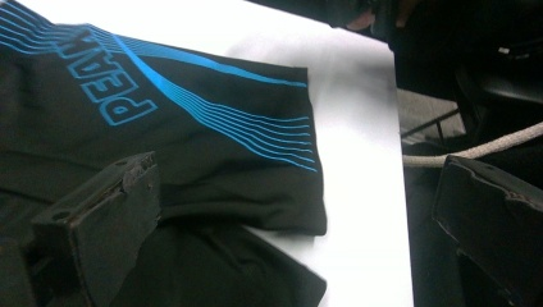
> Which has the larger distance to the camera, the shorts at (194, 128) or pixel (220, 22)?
pixel (220, 22)
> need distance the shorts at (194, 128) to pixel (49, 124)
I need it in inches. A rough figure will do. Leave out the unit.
4
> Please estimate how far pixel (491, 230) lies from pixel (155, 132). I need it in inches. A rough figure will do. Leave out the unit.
8
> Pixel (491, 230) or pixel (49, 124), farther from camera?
pixel (49, 124)
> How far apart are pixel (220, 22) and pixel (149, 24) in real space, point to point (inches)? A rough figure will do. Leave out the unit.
4
